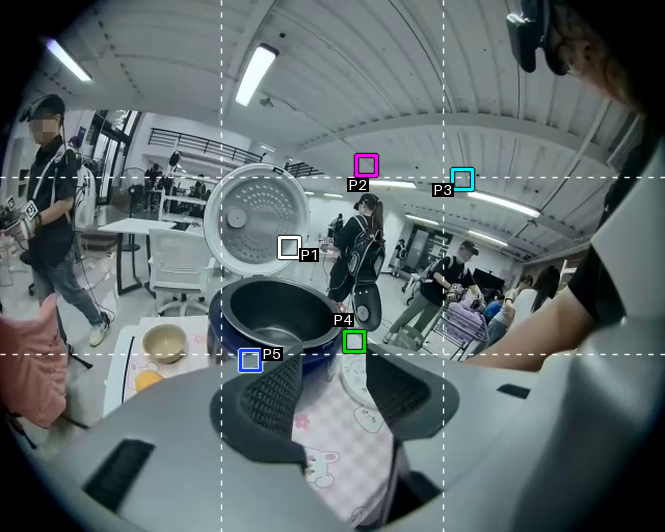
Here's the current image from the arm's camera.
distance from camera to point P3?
about 2229 millimeters

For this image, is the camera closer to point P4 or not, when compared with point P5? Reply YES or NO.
NO

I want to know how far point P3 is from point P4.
about 3522 millimeters

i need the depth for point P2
about 3184 millimeters

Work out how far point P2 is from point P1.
about 3705 millimeters

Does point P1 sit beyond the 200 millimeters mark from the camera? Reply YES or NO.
YES

